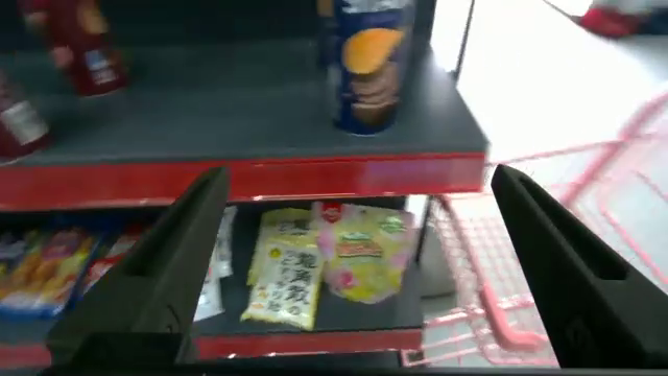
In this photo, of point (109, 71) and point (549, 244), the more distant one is point (109, 71).
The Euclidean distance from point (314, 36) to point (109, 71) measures 11.2 inches.
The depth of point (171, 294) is 3.2 inches.
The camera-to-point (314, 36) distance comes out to 21.3 inches.
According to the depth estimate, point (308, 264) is 26.9 inches from the camera.
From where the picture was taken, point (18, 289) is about 26.6 inches away.
